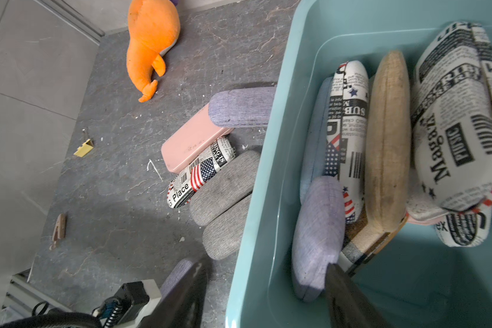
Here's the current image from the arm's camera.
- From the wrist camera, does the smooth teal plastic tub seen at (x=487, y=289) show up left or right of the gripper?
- Right, no doubt.
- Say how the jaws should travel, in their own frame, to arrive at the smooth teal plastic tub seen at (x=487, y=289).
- The gripper should go 20.8 cm right, 9.9 cm down and 5.6 cm forward.
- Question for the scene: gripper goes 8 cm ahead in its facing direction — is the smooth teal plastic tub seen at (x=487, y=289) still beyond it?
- No
